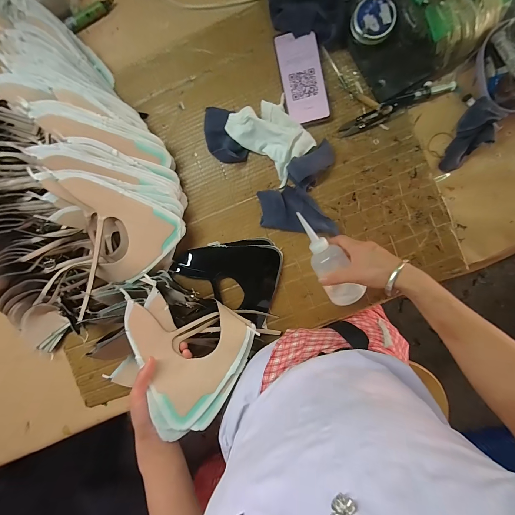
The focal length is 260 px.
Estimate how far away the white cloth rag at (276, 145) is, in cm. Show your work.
Edge pixels: (227, 119), (287, 181)
Physical size ≈ 15.6 cm
Apparent size = sqrt((287 - 227)^2 + (181 - 119)^2) = 86 px
Depth = focal length * physical size / apparent size = 260 * 15.6 / 86 = 47.2 cm
